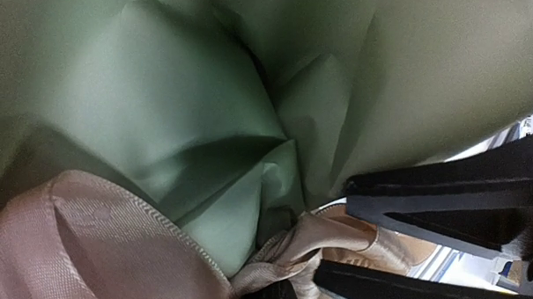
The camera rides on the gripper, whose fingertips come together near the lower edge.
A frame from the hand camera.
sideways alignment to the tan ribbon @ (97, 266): left: 3.8 centimeters
